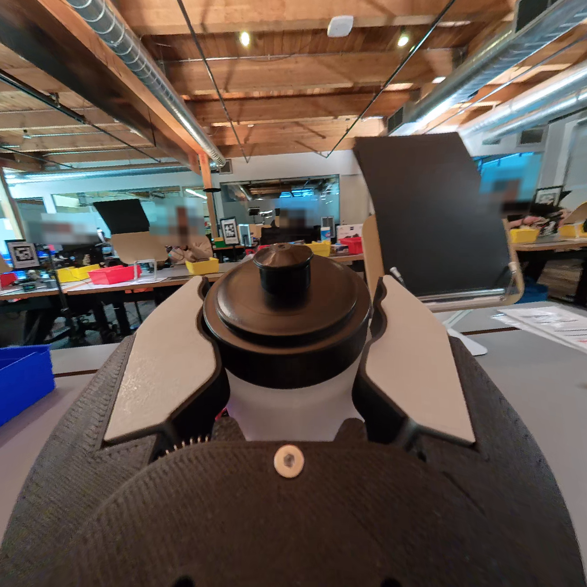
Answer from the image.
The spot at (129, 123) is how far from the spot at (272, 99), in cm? 288.1 cm
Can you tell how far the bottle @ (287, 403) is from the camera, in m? 0.105 m
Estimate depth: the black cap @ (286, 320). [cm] 9.0 cm
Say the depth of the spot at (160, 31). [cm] 256.7 cm
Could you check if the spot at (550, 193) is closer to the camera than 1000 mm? No
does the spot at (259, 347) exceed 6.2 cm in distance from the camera Yes
